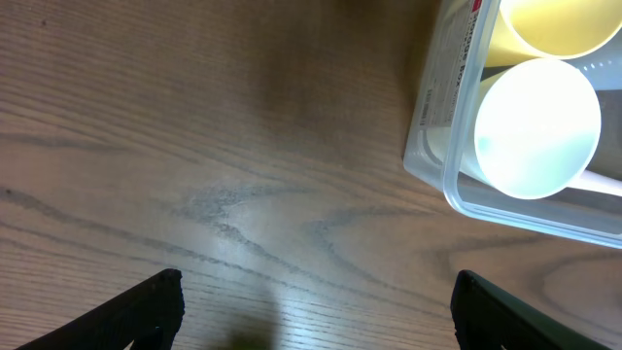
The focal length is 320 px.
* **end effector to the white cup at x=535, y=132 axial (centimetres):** 10.7
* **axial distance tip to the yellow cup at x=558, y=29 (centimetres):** 14.4
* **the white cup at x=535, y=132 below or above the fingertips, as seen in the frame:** above
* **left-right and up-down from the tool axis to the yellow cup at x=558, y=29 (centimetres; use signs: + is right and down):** [15.1, -7.0]
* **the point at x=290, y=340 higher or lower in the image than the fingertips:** lower
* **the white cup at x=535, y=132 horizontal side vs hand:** right
